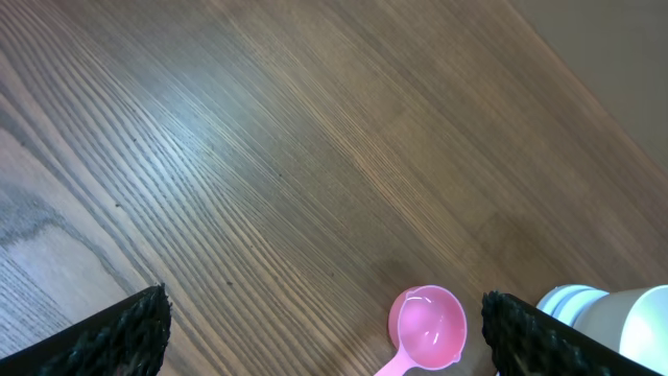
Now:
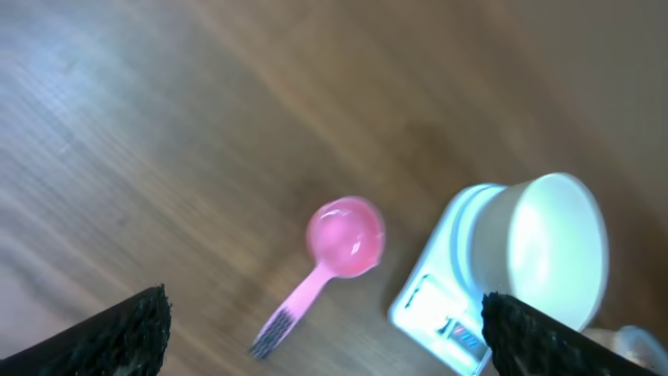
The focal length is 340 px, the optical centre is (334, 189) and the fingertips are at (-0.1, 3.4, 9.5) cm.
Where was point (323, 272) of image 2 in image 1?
[403, 359]
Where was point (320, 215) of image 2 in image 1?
[404, 299]
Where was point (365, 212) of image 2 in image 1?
[448, 304]
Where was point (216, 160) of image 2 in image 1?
[312, 236]
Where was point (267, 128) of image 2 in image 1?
[359, 211]
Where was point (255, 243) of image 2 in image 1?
[339, 318]
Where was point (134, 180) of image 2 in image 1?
[246, 247]
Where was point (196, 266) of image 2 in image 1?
[285, 334]
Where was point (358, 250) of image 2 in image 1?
[438, 340]
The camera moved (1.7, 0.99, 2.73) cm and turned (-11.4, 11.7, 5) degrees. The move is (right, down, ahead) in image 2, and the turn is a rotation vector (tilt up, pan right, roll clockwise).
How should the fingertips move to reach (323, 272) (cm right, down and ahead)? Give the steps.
Same point in image 1: (403, 359)
Lens distortion: small, but the parallax is too slight for a reliable depth
Depth by eye: about 29.8 cm
Right of the camera = (x - centre x) * depth / focal length = (323 - 334) * 29.8 / 340 = -1.0 cm
Down from the camera = (y - centre y) * depth / focal length = (272 - 189) * 29.8 / 340 = 7.3 cm
Offset = (right, down, depth) - fingertips = (-1.0, 7.3, 29.8) - (-0.1, 3.4, 9.5) = (-0.9, 3.9, 20.3) cm
Would closing now pinch that exact spot? no
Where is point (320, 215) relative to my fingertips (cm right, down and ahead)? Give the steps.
Same point in image 1: (404, 299)
Lens distortion: small
Corrected for the turn = (404, 299) rotated by (11.4, -11.7, -5) degrees = (338, 223)
Shift in x = 338 - 320 = 18 px
Pixels from centre = 338 - 334 = 4 px
Depth = (focal length * move right - pixels from centre * move ahead) / shift = (340 * 1.7 - 4 * 2.73) / 18 = (578 - 10.92) / 18 = 567.08 / 18 = 31.5 cm
Right of the camera = (x - centre x) * depth / focal length = (320 - 334) * 31.5 / 340 = -1.3 cm
Down from the camera = (y - centre y) * depth / focal length = (215 - 189) * 31.5 / 340 = 2.4 cm
Offset = (right, down, depth) - fingertips = (-1.3, 2.4, 31.5) - (-0.1, 3.4, 9.5) = (-1.2, -1.0, 22.0) cm
Would closing now pinch that exact spot? no
